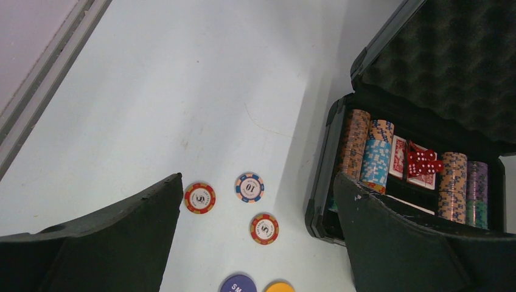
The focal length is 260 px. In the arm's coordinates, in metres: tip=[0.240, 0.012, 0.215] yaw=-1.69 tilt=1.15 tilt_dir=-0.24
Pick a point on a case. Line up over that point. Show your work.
Case: pixel (434, 67)
Spot straight below the gripper: (218, 200)
Gap right in the image ≈ 0.272 m
Gap up in the image ≈ 0.175 m
Image right, in the arm's axes = (cos(yaw), sin(yaw)) = (cos(-1.69), sin(-1.69)) = (-0.119, -0.993)
Image up, in the arm's axes = (-sin(yaw), cos(yaw)) = (0.993, -0.119)
Move = gap right * image right + gap up * image up = 0.272 * (-0.119, -0.993) + 0.175 * (0.993, -0.119) = (0.141, -0.291) m
New position = tip + move = (0.240, 0.012) + (0.141, -0.291) = (0.381, -0.279) m
Distance to move = sqrt(0.141^2 + (-0.291)^2) = 0.323 m
Lined up to begin with (within 0.02 m)? 0.323 >= 0.02, so no
